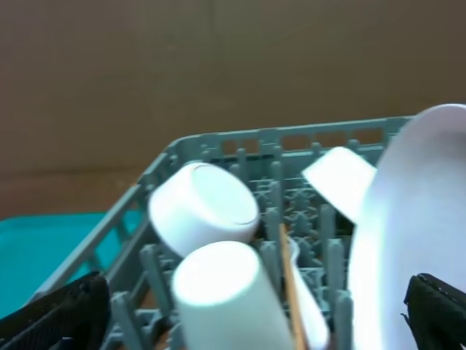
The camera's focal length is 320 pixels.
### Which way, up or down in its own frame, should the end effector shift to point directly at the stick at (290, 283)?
down

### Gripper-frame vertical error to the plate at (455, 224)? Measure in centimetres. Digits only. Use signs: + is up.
-3.9

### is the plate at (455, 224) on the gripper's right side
yes

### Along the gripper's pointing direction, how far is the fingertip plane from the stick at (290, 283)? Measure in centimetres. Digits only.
13.9

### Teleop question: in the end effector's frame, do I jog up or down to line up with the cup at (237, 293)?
down

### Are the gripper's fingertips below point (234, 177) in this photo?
yes

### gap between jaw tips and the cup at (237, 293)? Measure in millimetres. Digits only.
87

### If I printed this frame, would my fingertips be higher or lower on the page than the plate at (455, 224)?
lower

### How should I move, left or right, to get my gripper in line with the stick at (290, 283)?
right

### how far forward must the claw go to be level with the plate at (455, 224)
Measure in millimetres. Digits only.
94

